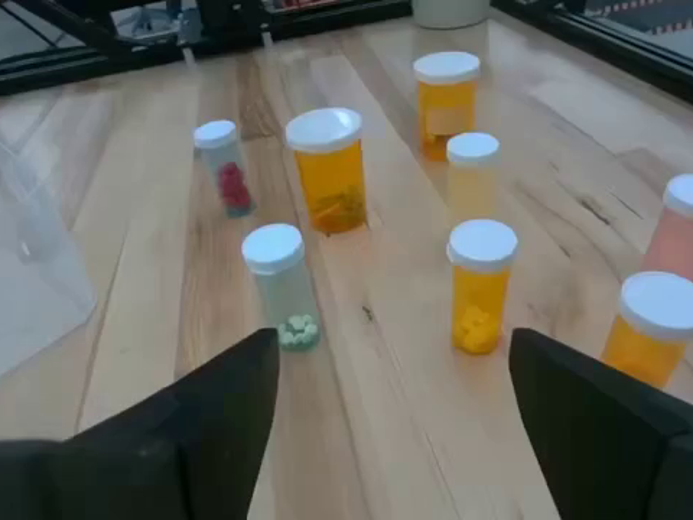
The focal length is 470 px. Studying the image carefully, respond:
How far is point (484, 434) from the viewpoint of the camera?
195 millimetres

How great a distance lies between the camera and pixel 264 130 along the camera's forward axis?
434 mm

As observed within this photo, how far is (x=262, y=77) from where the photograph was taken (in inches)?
21.30

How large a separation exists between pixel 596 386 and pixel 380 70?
49.9 centimetres

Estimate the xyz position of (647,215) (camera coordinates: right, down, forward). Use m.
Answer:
(0.185, -0.027, 0.287)

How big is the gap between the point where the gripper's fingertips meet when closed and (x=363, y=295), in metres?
0.15

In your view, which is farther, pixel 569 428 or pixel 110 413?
pixel 110 413

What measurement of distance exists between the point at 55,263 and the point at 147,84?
334 mm

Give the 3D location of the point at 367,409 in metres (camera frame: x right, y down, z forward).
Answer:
(0.009, 0.067, 0.209)

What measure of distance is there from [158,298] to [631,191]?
1.014 feet

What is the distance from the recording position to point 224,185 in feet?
1.04

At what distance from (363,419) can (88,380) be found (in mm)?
143

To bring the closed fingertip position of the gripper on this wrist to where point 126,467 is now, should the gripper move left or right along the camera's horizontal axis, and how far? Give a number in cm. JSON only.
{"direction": "left", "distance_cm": 3.2}

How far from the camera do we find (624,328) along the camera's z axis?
6.33 inches

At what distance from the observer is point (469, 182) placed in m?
0.25

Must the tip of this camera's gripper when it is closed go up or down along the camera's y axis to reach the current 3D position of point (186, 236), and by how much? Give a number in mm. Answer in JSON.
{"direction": "up", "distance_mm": 36}

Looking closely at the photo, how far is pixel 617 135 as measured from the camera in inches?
14.29

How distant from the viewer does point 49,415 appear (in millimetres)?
224

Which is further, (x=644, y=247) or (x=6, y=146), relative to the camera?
(x=6, y=146)

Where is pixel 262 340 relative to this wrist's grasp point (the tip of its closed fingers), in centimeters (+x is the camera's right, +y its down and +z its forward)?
(-2.7, -0.3, -1.3)

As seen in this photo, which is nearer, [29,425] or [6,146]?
[29,425]

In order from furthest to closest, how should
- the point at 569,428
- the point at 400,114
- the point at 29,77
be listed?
the point at 29,77 > the point at 400,114 > the point at 569,428

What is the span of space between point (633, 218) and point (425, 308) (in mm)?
148

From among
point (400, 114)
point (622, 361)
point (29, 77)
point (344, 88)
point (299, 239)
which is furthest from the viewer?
point (29, 77)

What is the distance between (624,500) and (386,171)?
0.31 meters

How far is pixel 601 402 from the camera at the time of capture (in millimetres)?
71

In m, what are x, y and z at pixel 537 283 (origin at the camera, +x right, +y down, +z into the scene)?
(0.104, 0.013, 0.256)
